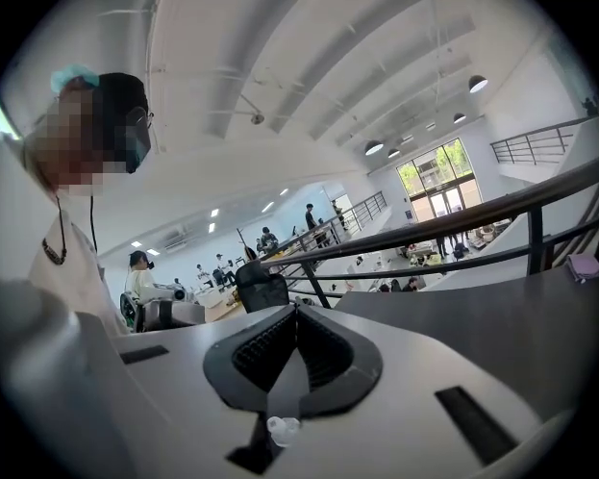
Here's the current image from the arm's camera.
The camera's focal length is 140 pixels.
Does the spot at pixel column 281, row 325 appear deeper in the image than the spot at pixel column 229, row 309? no
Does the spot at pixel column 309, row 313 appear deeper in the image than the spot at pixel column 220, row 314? no
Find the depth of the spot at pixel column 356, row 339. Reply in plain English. Its depth is about 6.4 cm.
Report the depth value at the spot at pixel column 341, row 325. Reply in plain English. It's roughly 7.7 cm from the lens.
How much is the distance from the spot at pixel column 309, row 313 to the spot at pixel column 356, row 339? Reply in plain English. Straight line: 3.8 cm.
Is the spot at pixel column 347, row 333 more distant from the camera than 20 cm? no
